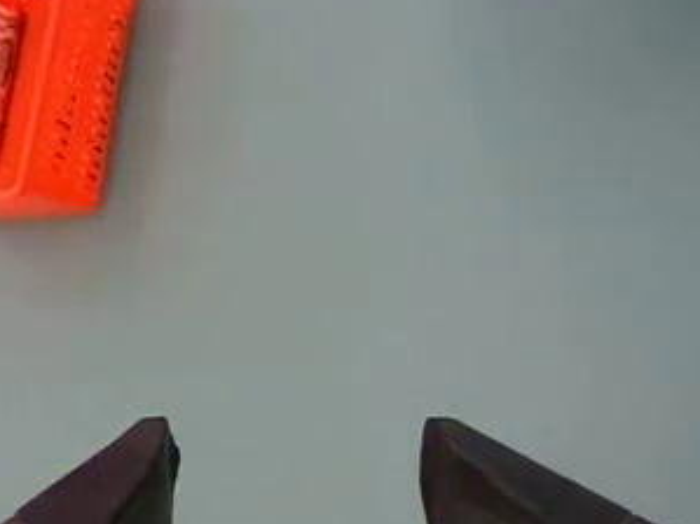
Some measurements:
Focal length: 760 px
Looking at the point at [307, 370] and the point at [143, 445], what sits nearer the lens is the point at [143, 445].
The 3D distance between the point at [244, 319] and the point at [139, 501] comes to 222 millimeters.
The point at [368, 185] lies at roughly 290 millimeters from the camera.
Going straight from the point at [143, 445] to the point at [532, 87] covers 217 millimeters.
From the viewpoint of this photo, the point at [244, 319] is 298 millimeters away.
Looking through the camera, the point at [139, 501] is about 77 millimeters away.
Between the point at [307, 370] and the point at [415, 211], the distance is 69 millimeters.
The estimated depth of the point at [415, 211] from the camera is 279 millimeters.
